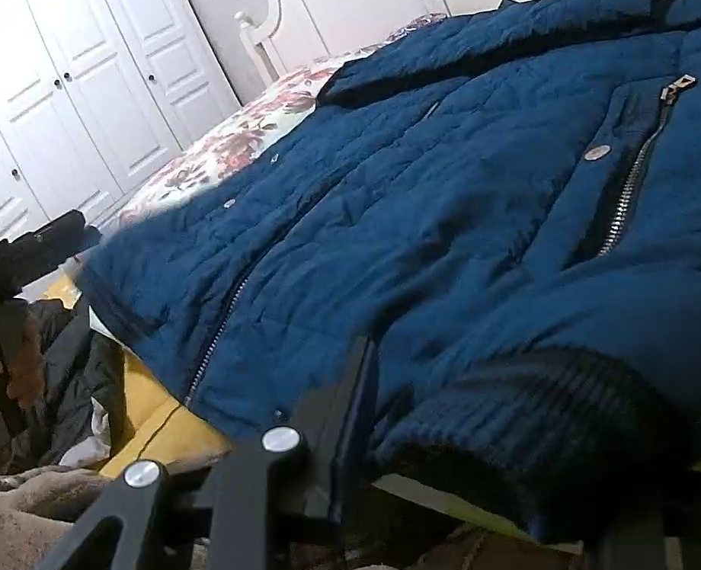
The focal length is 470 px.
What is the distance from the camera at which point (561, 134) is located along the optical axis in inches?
8.23

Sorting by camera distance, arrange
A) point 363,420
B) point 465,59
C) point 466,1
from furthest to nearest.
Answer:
point 466,1
point 465,59
point 363,420

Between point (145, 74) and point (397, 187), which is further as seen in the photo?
point (145, 74)

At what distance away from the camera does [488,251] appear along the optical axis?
171mm

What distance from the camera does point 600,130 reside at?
19.7 centimetres

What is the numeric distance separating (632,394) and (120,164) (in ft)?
8.36

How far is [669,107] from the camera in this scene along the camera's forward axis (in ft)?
0.59

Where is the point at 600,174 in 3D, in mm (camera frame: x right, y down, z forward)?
(100, -43, 167)

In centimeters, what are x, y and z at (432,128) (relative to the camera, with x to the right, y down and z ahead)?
(5.4, -10.7, 30.7)

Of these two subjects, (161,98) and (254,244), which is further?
(161,98)

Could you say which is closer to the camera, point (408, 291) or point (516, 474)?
point (516, 474)

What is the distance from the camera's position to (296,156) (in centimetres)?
44.0

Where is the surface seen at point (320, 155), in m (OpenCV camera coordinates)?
(-0.028, -0.110, 0.396)

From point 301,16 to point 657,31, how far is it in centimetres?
183.9

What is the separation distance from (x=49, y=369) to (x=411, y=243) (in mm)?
762

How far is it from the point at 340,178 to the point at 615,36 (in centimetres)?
24.5

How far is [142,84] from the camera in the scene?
7.228 feet

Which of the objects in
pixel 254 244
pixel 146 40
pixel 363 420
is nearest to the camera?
pixel 363 420

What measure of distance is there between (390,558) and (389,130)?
317mm

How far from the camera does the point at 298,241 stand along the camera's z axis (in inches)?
10.11

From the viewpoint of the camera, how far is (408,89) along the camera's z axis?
1.521 feet

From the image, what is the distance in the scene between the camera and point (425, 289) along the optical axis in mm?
173

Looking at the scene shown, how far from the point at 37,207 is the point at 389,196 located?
2.33m
